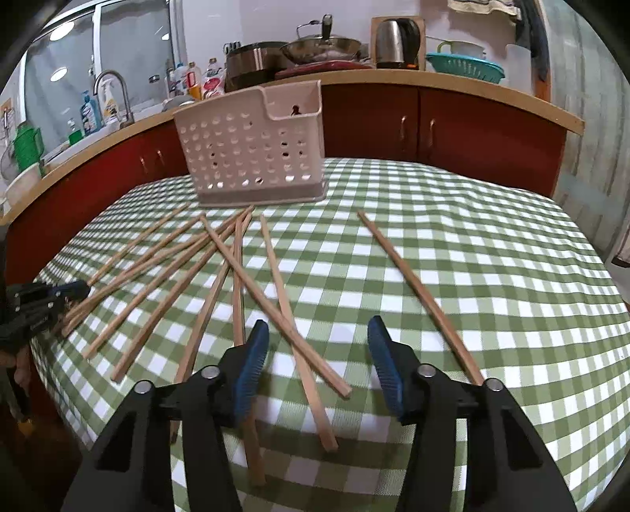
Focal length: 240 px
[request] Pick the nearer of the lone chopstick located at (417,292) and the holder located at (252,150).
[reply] The lone chopstick
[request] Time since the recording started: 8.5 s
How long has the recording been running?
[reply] 8.5 s
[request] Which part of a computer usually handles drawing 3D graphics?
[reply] the graphics card (GPU)
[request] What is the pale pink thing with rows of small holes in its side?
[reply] a plastic basket
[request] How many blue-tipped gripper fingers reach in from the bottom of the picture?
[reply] two
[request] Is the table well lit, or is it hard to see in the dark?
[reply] well lit
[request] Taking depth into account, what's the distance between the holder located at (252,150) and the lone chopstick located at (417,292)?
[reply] 225 mm
